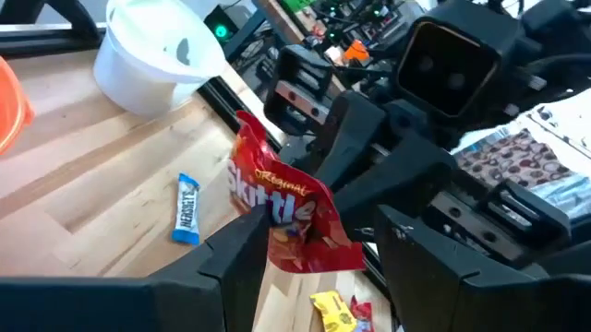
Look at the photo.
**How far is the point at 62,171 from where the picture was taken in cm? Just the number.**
29.7

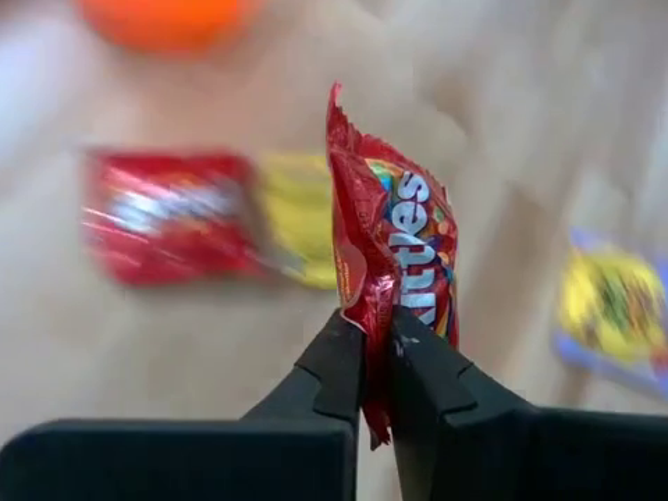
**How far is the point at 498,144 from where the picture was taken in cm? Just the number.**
30.1

